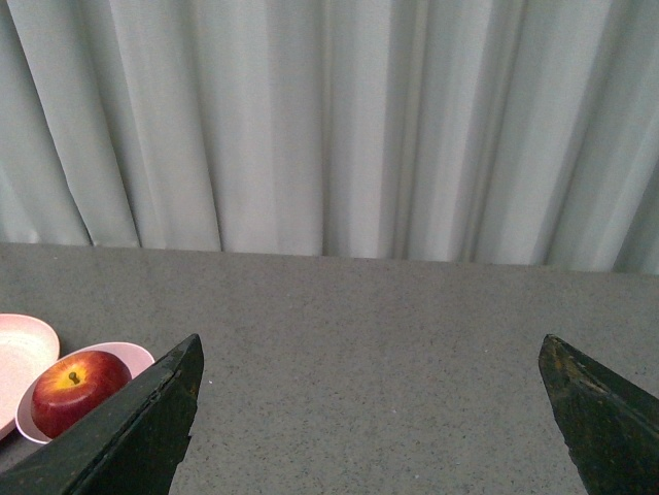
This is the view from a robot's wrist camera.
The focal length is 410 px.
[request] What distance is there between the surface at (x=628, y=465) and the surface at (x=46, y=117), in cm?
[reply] roughly 71.3 cm
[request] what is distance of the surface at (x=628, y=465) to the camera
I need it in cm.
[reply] roughly 7.4 cm
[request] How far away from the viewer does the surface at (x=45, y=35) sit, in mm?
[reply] roughly 516 mm
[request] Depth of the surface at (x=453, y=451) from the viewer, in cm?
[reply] roughly 38.8 cm
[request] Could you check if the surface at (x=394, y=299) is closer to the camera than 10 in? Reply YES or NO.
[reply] NO
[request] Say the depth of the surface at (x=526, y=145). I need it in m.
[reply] roughly 0.605 m
